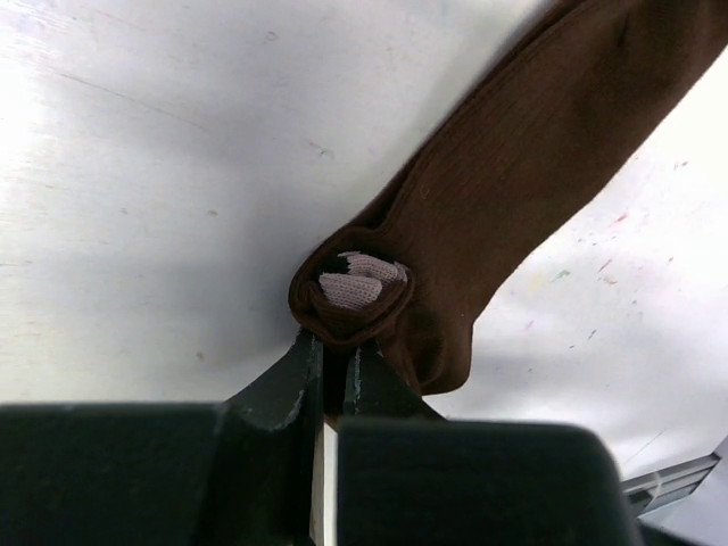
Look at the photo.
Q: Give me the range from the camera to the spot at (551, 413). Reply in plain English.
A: 292 mm, roughly.
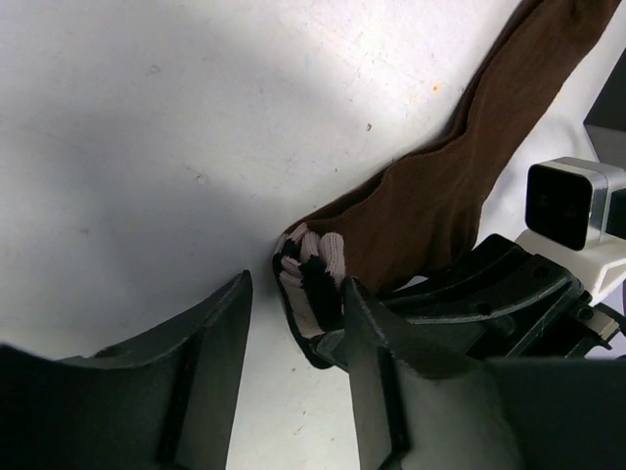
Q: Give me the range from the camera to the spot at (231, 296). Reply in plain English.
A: 116 mm, roughly.
